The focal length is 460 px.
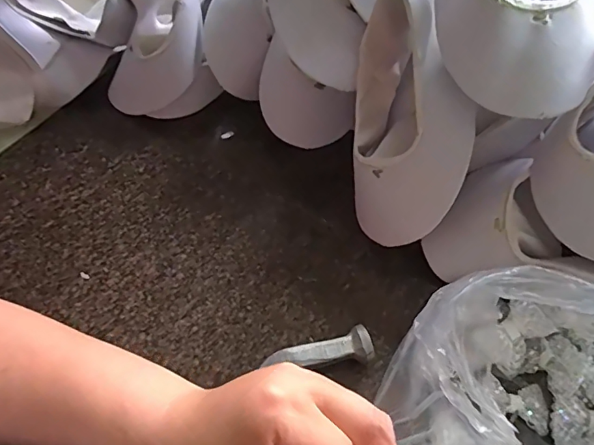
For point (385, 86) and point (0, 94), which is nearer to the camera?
point (385, 86)

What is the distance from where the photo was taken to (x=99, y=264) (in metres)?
0.39

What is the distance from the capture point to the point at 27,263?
39.2 centimetres

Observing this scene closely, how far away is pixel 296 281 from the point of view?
1.291 feet

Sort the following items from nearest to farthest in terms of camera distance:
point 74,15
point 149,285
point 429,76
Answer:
point 429,76
point 149,285
point 74,15

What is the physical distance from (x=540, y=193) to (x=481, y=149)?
6.7 centimetres

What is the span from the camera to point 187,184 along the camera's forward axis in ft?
1.45

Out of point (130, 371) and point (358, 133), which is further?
point (358, 133)

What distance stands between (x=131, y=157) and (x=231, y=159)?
3.82 inches

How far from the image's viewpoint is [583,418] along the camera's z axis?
316 millimetres

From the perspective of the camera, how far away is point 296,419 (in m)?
0.19

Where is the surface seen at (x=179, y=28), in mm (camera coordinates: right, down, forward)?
(-106, -175, 424)

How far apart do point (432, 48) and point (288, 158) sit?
171 millimetres

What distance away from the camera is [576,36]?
307 mm

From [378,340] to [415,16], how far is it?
24.6cm

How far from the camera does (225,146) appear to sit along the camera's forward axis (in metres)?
0.46

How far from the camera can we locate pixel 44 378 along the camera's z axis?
24.9cm

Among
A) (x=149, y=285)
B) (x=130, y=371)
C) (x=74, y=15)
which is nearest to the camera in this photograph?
(x=130, y=371)

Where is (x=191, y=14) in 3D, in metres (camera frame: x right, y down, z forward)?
(-0.096, -0.187, 0.423)

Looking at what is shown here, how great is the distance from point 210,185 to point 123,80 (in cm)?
14.1

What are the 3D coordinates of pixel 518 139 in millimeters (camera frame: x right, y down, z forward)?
(186, -69, 387)

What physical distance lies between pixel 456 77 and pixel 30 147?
0.40 m

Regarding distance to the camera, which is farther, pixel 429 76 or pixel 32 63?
pixel 32 63
